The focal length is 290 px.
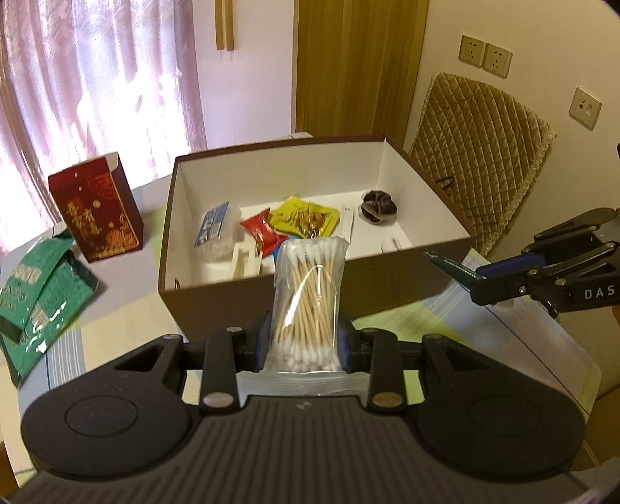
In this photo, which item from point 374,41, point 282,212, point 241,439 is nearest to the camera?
point 241,439

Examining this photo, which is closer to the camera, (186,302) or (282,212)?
(186,302)

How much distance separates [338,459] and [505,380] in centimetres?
5.1

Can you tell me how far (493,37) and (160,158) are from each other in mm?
1514

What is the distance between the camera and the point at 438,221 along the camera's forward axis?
359mm

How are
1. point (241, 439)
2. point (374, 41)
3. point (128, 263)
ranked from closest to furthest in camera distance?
point (241, 439) < point (128, 263) < point (374, 41)

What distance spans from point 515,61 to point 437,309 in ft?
2.419

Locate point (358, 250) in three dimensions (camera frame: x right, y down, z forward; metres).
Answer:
(0.081, 0.005, 0.420)

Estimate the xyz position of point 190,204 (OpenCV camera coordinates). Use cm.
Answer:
(-18.5, -6.8, 44.4)

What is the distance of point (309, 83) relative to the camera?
612 mm

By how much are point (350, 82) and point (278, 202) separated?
0.441 m

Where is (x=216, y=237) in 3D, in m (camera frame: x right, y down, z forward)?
(-0.113, -0.011, 0.365)

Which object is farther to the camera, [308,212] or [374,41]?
[374,41]

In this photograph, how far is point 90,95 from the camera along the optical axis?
876 millimetres

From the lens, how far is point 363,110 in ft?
2.536

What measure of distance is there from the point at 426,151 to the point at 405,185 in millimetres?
541

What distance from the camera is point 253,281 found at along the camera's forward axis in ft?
0.789

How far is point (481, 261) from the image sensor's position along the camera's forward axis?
417 millimetres

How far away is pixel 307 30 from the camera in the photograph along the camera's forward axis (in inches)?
20.04

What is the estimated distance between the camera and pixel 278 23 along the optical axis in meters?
0.536

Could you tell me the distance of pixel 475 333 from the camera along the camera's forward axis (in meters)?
0.326

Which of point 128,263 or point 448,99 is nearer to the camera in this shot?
point 128,263

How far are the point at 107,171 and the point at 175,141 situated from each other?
1.164 m
